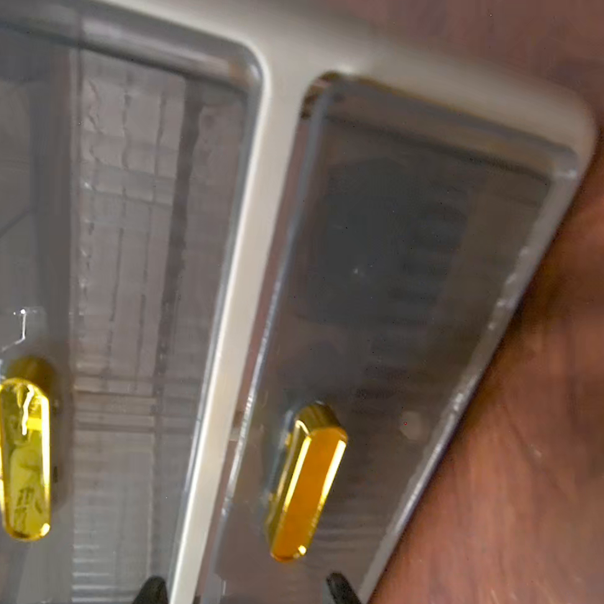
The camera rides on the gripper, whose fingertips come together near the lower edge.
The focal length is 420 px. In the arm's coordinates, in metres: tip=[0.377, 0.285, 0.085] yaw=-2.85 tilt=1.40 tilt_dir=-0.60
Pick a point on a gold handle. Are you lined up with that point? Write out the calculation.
Gold handle: pixel (315, 445)
Where the gripper would land if it went straight down: (523, 598)
Error right in the image ≈ 0.001 m
Error up in the image ≈ 0.034 m
Image right, in the arm's axes = (cos(yaw), sin(yaw)) = (cos(-2.85), sin(-2.85)) = (-0.958, -0.287)
Image up, in the arm's axes = (-sin(yaw), cos(yaw)) = (0.287, -0.958)
Move = error right × image right + error up × image up = 0.001 × (-0.958, -0.287) + 0.034 × (0.287, -0.958) = (0.009, -0.033) m
Goal = tip + move = (0.377, 0.285) + (0.009, -0.033) = (0.386, 0.252) m
Distance to move = √(0.009² + (-0.033)²) = 0.034 m
Lined up (within 0.02 m)? 0.034 ≥ 0.02, so no
